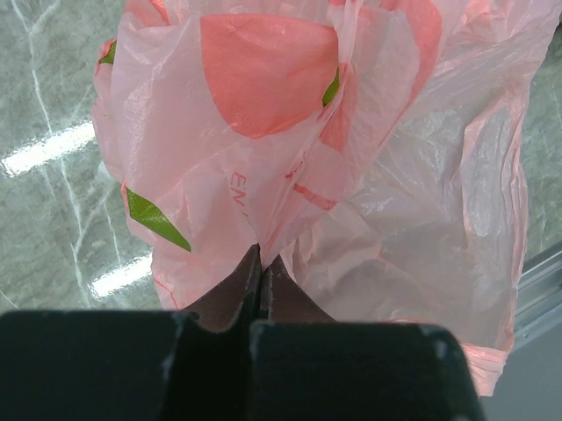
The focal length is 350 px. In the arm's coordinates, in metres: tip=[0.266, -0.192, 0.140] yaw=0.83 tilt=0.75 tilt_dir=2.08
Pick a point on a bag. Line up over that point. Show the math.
Bag: pixel (244, 116)
Going straight down, the gripper lands at: (229, 207)
Error right in the picture ≈ -0.006 m (as if seen from straight overhead; perspective puts the point's pixel right of the landing spot)
Error up in the picture ≈ 0.060 m
Picture right, in the arm's axes = (cos(yaw), sin(yaw)) = (cos(0.83), sin(0.83)) = (0.675, 0.738)
Picture up, in the arm's axes = (-sin(yaw), cos(yaw)) = (-0.738, 0.675)
Move = error right · picture right + error up · picture up = -0.006 · (0.675, 0.738) + 0.060 · (-0.738, 0.675) = (-0.048, 0.036) m
New position = tip + move = (0.266, -0.192) + (-0.048, 0.036) = (0.218, -0.156) m
Length of the move = √((-0.048)² + 0.036²) = 0.060 m
Lined up before the move (within 0.02 m)? 0.060 ≥ 0.02, so no
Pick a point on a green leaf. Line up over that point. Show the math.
Green leaf: pixel (143, 210)
Going straight down, the gripper lands at: (229, 207)
Error right in the picture ≈ -0.054 m
Error up in the picture ≈ 0.014 m
Picture right, in the arm's axes = (cos(yaw), sin(yaw)) = (cos(0.83), sin(0.83)) = (0.675, 0.738)
Picture up, in the arm's axes = (-sin(yaw), cos(yaw)) = (-0.738, 0.675)
Move = error right · picture right + error up · picture up = -0.054 · (0.675, 0.738) + 0.014 · (-0.738, 0.675) = (-0.047, -0.030) m
New position = tip + move = (0.266, -0.192) + (-0.047, -0.030) = (0.219, -0.222) m
Length of the move = √((-0.047)² + (-0.030)²) = 0.056 m
Lined up before the move (within 0.02 m)? 0.056 ≥ 0.02, so no
